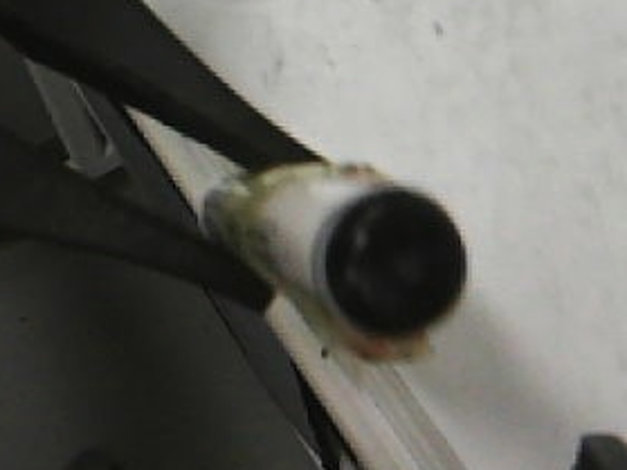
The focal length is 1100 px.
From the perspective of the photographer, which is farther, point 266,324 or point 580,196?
point 266,324

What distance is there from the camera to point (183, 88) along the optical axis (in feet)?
0.590

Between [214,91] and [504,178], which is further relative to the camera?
[504,178]

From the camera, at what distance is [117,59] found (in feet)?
0.582

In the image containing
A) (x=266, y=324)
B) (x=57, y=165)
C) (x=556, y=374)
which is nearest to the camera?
(x=57, y=165)

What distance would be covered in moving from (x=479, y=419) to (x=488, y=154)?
0.184ft

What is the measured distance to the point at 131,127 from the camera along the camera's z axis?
313 mm

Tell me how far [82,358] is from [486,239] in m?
1.142

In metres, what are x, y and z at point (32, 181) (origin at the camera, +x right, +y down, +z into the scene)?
(-0.045, -0.009, 0.178)

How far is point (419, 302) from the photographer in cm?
11.1

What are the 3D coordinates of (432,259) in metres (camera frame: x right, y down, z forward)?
(0.012, 0.003, 0.111)

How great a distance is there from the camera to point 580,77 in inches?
8.42

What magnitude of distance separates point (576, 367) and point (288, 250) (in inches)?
4.17

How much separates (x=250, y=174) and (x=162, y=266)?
21 mm

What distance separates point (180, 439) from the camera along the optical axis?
4.102 feet

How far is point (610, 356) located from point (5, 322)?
4.043ft

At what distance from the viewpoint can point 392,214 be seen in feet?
0.364

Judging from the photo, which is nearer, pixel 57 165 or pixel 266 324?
pixel 57 165

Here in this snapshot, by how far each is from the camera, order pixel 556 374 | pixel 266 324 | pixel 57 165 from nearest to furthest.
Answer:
pixel 57 165
pixel 556 374
pixel 266 324

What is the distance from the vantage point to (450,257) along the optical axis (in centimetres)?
11.2

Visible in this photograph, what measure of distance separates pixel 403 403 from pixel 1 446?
1120mm

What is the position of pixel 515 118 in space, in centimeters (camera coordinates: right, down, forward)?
(4.2, -2.4, 22.5)

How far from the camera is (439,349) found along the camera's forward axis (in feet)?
0.795
